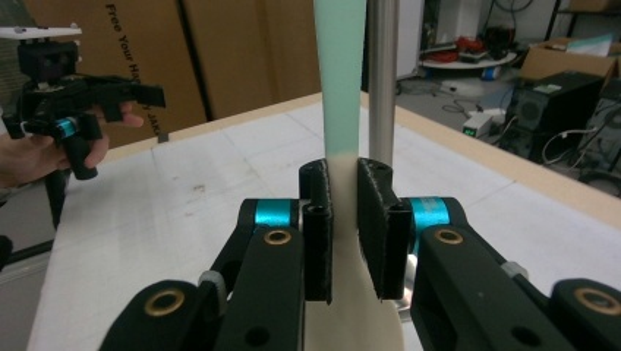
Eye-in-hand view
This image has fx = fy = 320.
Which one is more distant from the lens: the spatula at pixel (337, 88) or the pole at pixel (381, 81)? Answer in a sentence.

In this photo, of the spatula at pixel (337, 88) and the pole at pixel (381, 81), the more distant one is the pole.

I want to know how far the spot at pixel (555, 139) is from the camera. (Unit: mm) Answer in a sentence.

From where the picture was taken, the spot at pixel (555, 139) is about 1432 mm away.

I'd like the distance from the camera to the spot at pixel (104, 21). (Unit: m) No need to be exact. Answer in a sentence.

From where the picture was taken, the spot at pixel (104, 21) is about 1.57 m away.

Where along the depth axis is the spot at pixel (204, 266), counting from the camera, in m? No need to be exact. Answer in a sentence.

The camera is separated from the spot at pixel (204, 266) by 0.31 m.

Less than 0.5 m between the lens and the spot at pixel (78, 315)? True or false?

true

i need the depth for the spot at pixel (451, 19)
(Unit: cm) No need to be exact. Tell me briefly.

The depth of the spot at pixel (451, 19) is 267 cm.

